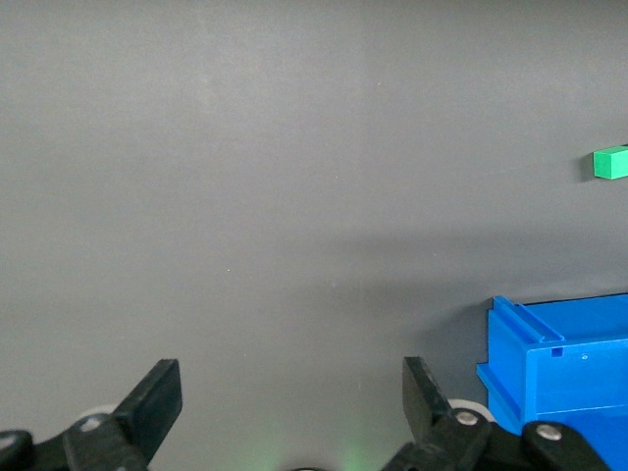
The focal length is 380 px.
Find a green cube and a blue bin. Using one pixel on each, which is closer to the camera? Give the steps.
Green cube: pixel (609, 161), depth ≈ 50.0 cm
Blue bin: pixel (556, 367), depth ≈ 60.0 cm
Compare the depths: 50.0 < 60.0
Answer: green cube
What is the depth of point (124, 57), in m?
0.495
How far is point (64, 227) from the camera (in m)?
0.553
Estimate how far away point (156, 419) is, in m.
0.129
